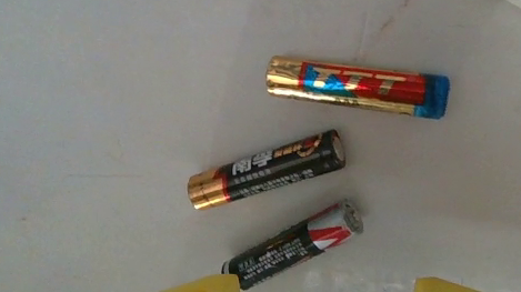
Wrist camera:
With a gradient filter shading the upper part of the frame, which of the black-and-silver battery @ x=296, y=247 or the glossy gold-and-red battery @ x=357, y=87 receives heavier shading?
the glossy gold-and-red battery

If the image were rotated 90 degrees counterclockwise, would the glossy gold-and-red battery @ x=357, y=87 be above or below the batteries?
above

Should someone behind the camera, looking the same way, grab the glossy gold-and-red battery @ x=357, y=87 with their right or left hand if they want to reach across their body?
left

